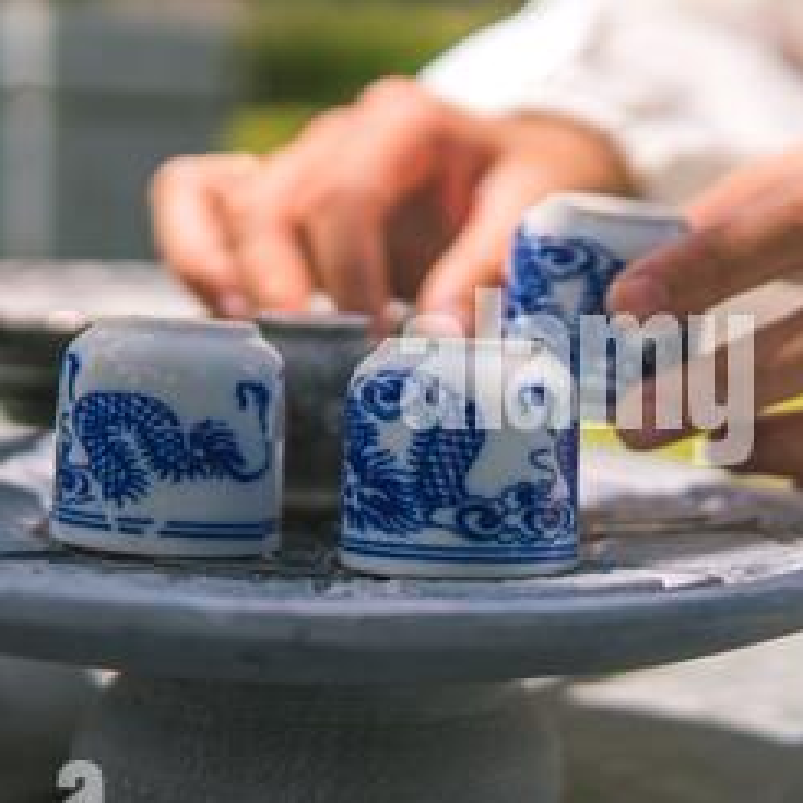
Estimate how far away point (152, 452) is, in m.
0.677
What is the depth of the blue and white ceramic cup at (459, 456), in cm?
66.9
